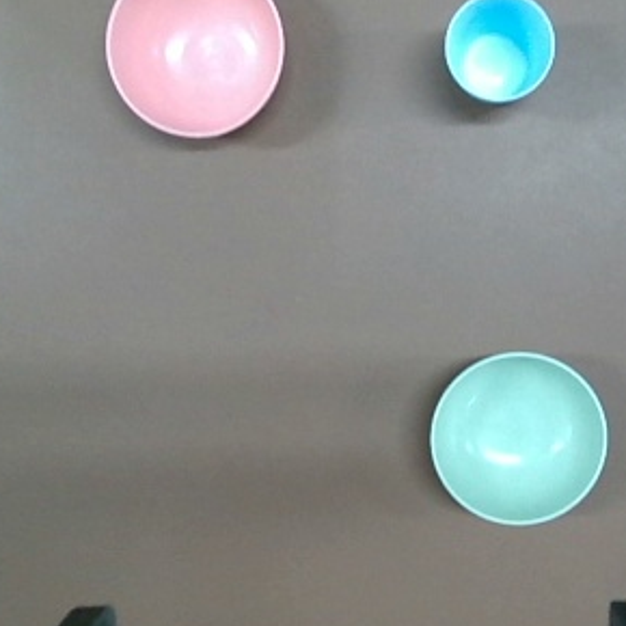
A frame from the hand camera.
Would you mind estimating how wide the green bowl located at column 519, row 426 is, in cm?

about 13.5 centimeters

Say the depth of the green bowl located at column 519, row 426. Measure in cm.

about 68.4 centimeters

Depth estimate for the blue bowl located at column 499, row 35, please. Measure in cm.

about 64.8 centimeters

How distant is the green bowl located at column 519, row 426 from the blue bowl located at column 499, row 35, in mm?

about 311 millimeters

